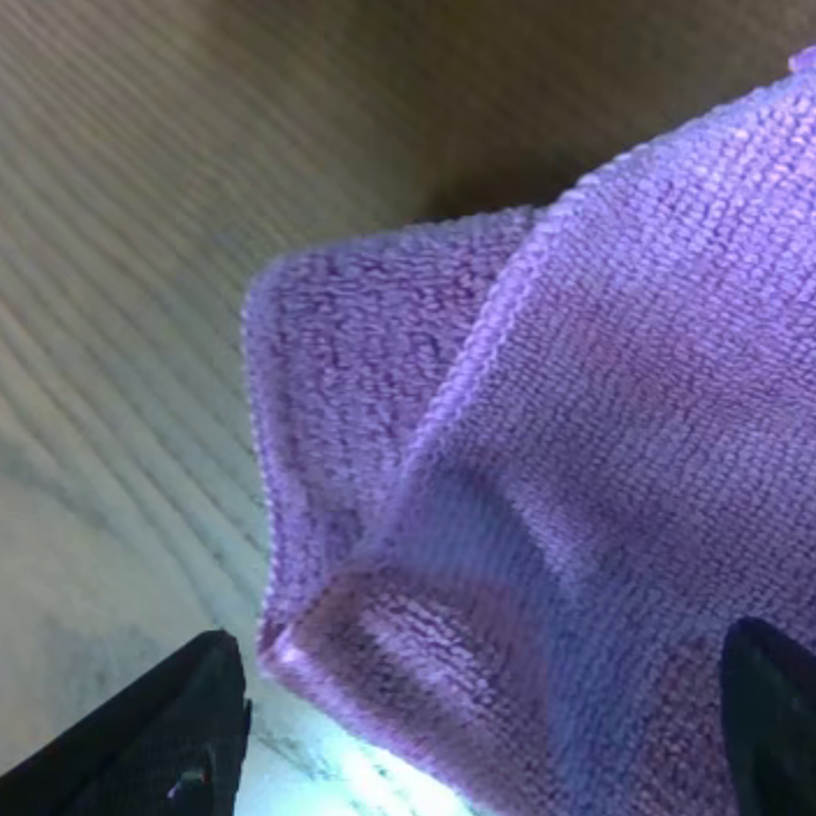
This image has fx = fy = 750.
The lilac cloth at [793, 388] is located 6.4 cm from the end effector's fingertips.
